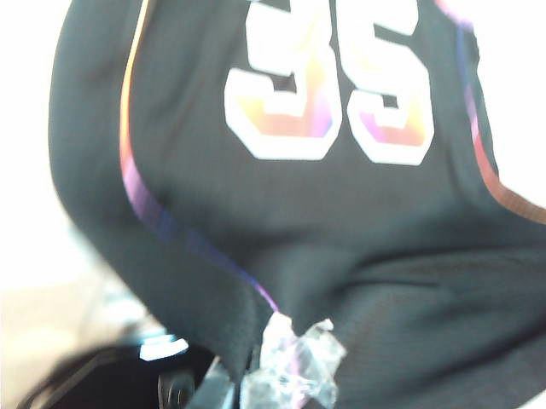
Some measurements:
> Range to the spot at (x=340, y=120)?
13.1 in.
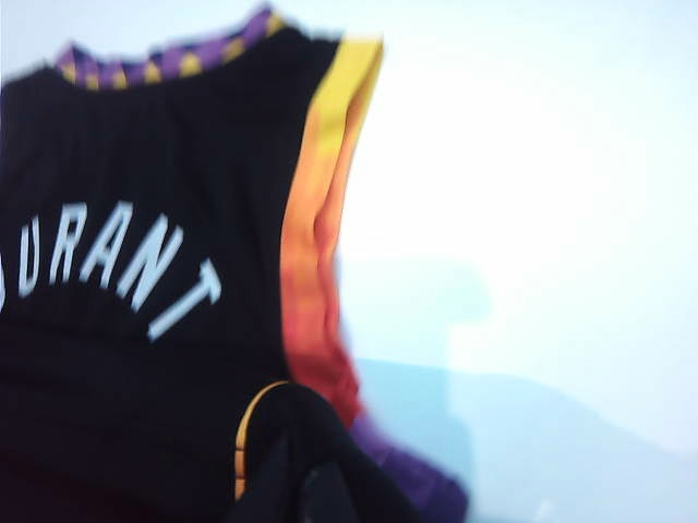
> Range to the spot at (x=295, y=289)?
8.5 in.
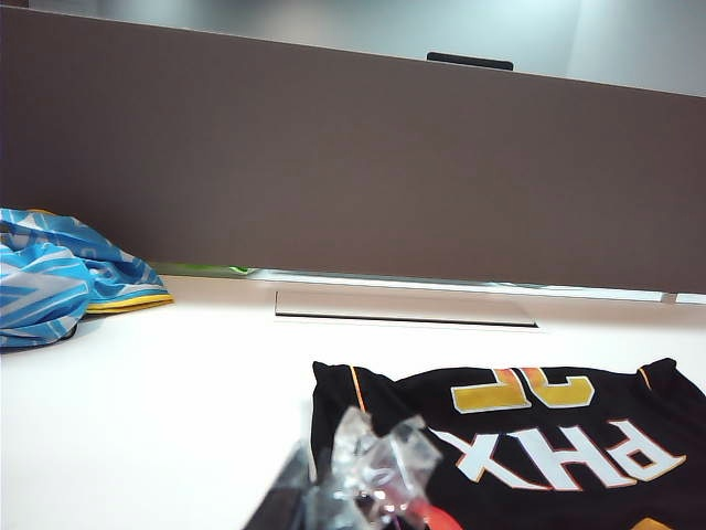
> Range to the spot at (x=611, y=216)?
31.6 in.
